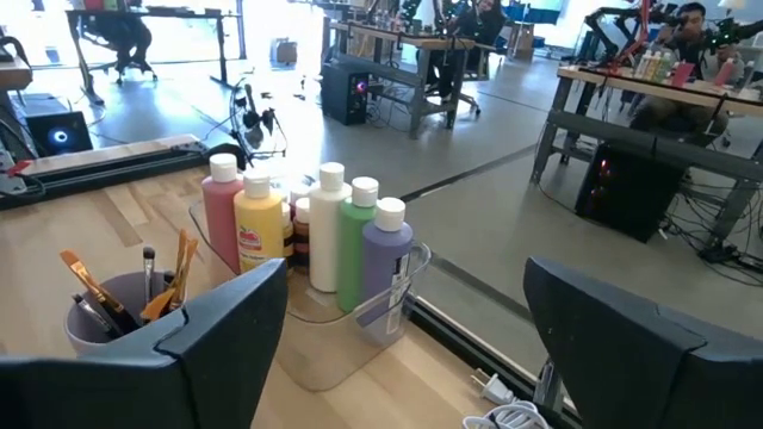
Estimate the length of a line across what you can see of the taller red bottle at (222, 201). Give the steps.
Actual span ~ 12.1 cm
Endpoints: (222, 154), (222, 257)
Span in pixels = 257 - 154 = 103 px
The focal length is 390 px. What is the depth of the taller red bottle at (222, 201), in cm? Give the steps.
Depth = focal length * actual span / span in pixels = 390 * 12.1 / 103 = 45.8 cm
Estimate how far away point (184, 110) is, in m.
3.436
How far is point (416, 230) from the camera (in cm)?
223.5
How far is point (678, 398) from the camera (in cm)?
6.0
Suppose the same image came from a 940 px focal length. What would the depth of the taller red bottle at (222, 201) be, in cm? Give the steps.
Depth = focal length * actual span / span in pixels = 940 * 12.1 / 103 = 110.4 cm
